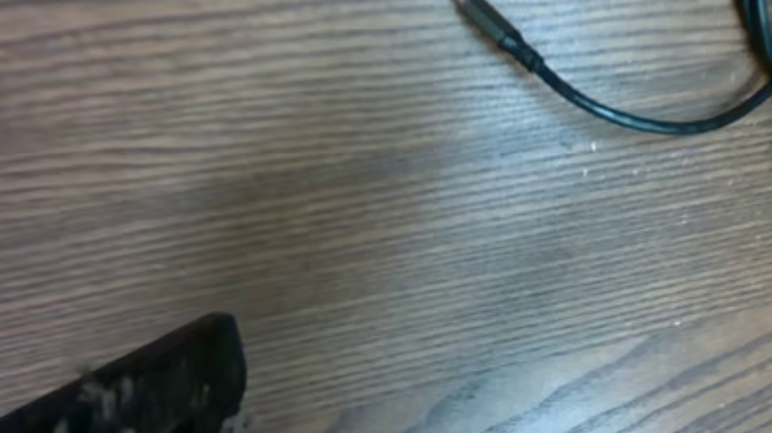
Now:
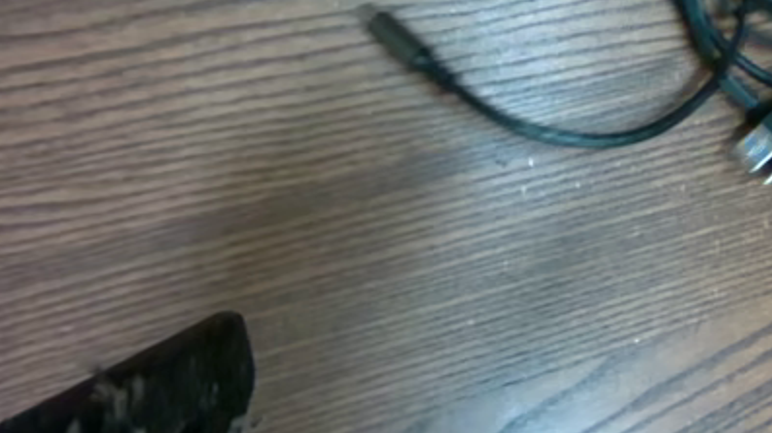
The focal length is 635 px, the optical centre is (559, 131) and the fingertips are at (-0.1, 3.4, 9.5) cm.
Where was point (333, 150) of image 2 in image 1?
[414, 120]
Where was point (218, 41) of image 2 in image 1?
[317, 11]
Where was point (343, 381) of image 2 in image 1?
[394, 340]
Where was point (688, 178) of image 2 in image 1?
[736, 173]
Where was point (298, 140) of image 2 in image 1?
[383, 109]
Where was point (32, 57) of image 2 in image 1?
[152, 12]
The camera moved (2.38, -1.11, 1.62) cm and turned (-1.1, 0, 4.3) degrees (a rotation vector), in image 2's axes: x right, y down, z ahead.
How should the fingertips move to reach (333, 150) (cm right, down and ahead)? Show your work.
Match in image 1: (414, 120)
Lens distortion: small
Corrected for the turn = (414, 120) rotated by (1.1, 0, -4.3) degrees = (413, 119)
Parallax in x = 413 - 333 = 80 px
Pixels from centre = 413 - 559 = -146 px
Depth = (focal length * move right - pixels from centre * move ahead) / parallax = (635 * 2.38 - (-146) * 1.62) / 80 = (1511.3 - (-236.52)) / 80 = 1747.82 / 80 = 21.8 cm
Right of the camera = (x - centre x) * depth / focal length = (333 - 559) * 21.8 / 635 = -7.8 cm
Down from the camera = (y - centre y) * depth / focal length = (150 - 131) * 21.8 / 635 = 0.7 cm
From the fingertips = (right, down, depth) - fingertips = (-7.8, 0.7, 21.8) - (-0.1, 3.4, 9.5) = (-7.7, -2.7, 12.3) cm
Between the fingers? no
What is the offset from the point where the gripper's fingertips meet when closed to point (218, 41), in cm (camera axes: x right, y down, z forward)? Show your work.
Match in image 1: (317, 11)
Lens distortion: small
Corrected for the turn = (317, 11) rotated by (1.1, 0, -4.3) degrees = (307, 17)
Parallax in x = 307 - 218 = 89 px
Pixels from centre = 307 - 559 = -252 px
Depth = (focal length * move right - pixels from centre * move ahead) / parallax = (635 * 2.38 - (-252) * 1.62) / 89 = (1511.3 - (-408.24)) / 89 = 1919.54 / 89 = 21.6 cm
Right of the camera = (x - centre x) * depth / focal length = (218 - 559) * 21.6 / 635 = -11.6 cm
Down from the camera = (y - centre y) * depth / focal length = (41 - 131) * 21.6 / 635 = -3.1 cm
From the fingertips = (right, down, depth) - fingertips = (-11.6, -3.1, 21.6) - (-0.1, 3.4, 9.5) = (-11.5, -6.5, 12.1) cm
Between the fingers? no
